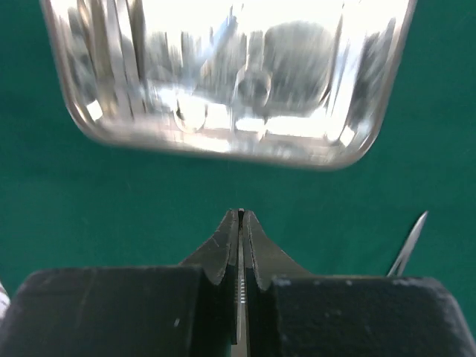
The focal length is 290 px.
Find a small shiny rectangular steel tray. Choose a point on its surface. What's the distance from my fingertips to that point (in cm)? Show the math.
Where the fingertips would meet: at (241, 218), depth ≈ 14.9 cm
Small shiny rectangular steel tray: at (283, 81), depth ≈ 20.5 cm
Forward = object depth - fingertip depth = 20.5 - 14.9 = 5.6 cm
Right of the fingertips ≈ 2.9 cm
Down from the fingertips ≈ -8.9 cm
Total distance = √(forward² + right² + down²) = √(5.6² + 2.9² + (-8.9)²) = 10.9 cm
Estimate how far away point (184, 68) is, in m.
0.212
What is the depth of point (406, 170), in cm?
22.2
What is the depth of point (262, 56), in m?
0.200
